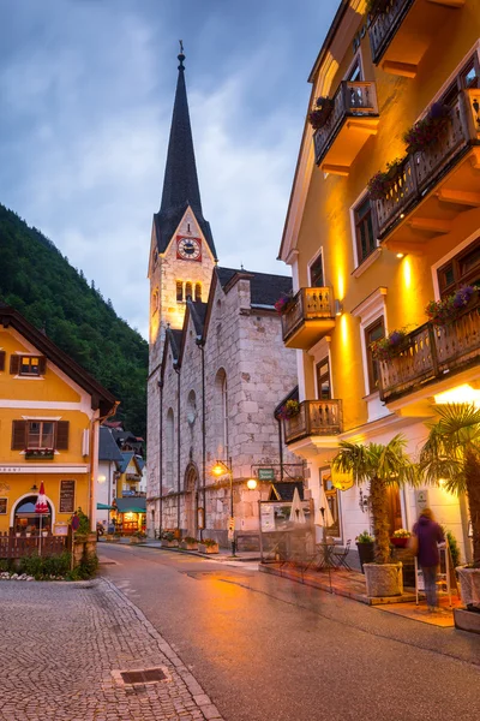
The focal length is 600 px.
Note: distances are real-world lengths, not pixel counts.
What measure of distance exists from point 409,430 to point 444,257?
162 inches

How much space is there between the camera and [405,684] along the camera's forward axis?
5844mm

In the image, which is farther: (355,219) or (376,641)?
(355,219)

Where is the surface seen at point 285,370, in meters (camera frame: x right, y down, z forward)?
(2.31, 0.52, 30.58)

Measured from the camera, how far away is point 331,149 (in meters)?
16.5

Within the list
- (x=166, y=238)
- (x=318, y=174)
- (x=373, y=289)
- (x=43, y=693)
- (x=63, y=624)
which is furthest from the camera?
(x=166, y=238)

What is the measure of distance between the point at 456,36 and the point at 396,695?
473 inches

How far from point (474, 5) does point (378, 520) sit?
32.8ft

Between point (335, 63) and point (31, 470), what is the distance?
17528 mm

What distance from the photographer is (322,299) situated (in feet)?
60.6

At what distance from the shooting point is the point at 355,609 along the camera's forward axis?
1028 cm

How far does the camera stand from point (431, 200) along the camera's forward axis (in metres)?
11.4

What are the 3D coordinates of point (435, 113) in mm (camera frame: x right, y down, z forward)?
(3497, -4422, 10672)

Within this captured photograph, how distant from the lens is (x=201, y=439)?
35.1 metres

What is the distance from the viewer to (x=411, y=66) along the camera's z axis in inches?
534

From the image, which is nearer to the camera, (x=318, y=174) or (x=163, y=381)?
(x=318, y=174)

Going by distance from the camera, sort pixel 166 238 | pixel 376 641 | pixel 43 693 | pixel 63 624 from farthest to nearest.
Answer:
pixel 166 238
pixel 63 624
pixel 376 641
pixel 43 693

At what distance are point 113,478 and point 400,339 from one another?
189ft

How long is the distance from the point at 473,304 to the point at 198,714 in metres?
7.53

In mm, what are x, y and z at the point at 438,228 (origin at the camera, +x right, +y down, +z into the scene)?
(4049, -2679, 12133)

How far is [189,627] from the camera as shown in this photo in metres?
9.24

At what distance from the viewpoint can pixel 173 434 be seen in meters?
43.9
